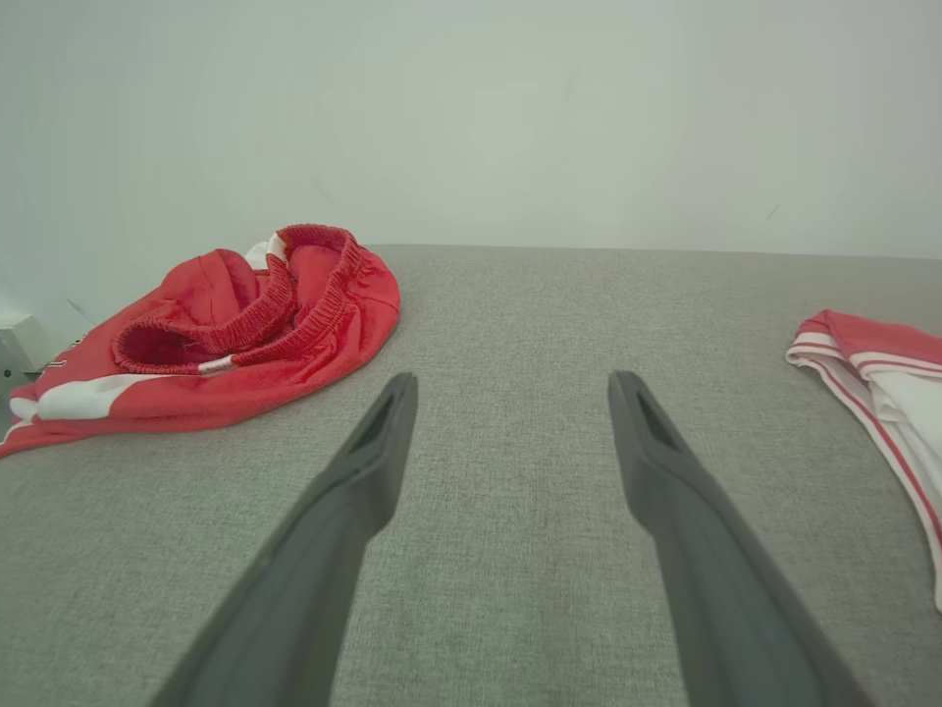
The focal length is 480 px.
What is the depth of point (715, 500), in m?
0.08
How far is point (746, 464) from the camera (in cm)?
22.8
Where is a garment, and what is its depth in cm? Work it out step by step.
Pixel: (264, 322)
Edges: (14, 416), (390, 274)
Size in pixels = sqrt((390 - 14)**2 + (416 - 274)**2) = 402 px
Physical size ~ 24.7 cm
Depth = focal length * physical size / size in pixels = 480 * 24.7 / 402 = 29.5 cm
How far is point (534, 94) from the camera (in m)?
0.55
